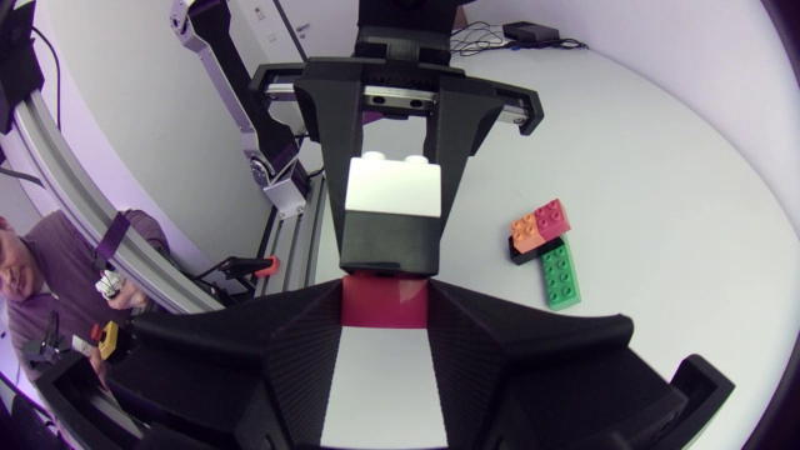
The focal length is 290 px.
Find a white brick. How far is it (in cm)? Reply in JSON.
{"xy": [396, 188], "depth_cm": 9.5}
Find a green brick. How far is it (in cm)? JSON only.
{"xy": [559, 275], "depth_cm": 25.2}
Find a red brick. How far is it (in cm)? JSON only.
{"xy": [384, 301], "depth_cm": 10.0}
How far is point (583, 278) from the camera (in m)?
0.26
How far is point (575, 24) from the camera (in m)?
0.67
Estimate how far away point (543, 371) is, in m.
0.04
